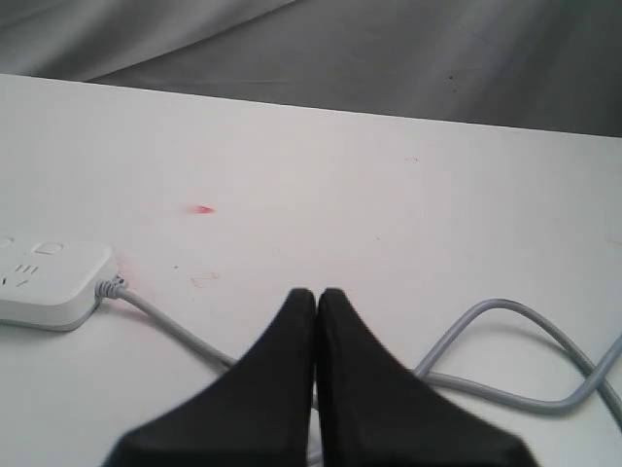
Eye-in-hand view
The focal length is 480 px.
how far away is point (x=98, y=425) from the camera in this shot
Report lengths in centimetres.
Maybe 28 centimetres.
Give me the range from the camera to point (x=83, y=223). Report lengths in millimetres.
444 millimetres from the camera.
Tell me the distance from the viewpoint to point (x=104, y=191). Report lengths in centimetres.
49 centimetres from the camera.
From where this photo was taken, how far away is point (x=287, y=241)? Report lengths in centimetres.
Depth: 43 centimetres.
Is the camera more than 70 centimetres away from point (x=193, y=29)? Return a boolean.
true
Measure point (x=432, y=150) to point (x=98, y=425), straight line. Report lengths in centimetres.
Looks like 47 centimetres.
